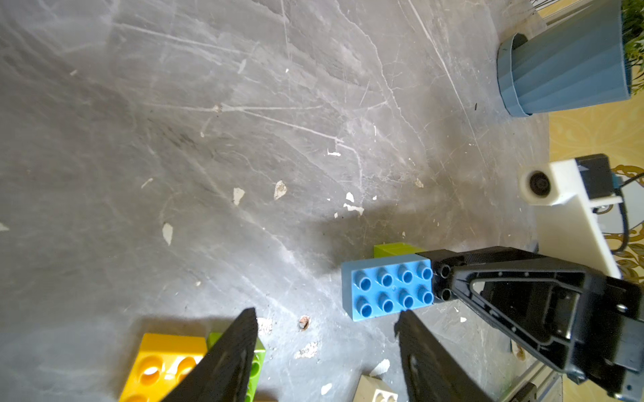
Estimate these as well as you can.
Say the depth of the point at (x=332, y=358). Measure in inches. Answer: 7.4
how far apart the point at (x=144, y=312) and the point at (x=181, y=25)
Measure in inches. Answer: 6.1
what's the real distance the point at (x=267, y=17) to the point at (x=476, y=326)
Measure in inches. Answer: 16.7
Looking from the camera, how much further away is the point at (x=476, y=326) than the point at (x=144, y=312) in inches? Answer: 7.8
